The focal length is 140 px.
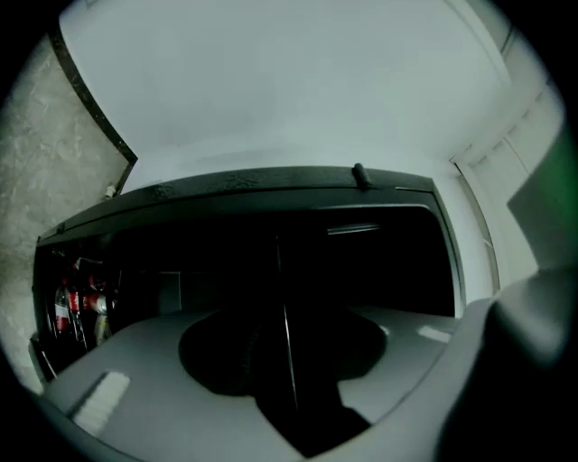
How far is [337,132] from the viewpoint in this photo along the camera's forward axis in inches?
23.47

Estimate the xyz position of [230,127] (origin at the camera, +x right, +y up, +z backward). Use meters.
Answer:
(-0.271, 0.485, -0.529)

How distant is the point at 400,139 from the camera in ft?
2.06

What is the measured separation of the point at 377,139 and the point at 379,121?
10.6cm

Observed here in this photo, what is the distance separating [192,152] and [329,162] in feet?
2.28

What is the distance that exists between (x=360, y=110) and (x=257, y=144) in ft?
1.81

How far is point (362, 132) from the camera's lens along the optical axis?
604 mm

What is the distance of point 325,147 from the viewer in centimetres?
62.7

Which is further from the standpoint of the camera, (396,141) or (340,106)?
(396,141)

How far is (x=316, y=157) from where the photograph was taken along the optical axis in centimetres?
62.2

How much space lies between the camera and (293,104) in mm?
481

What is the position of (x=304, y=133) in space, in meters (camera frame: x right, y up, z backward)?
(0.082, 0.476, -0.585)

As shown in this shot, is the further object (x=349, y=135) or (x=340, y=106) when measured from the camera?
(x=349, y=135)

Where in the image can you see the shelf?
(353, 229)

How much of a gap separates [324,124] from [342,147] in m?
0.15

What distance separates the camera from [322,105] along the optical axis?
1.609ft

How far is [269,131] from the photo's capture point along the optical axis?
0.57 m
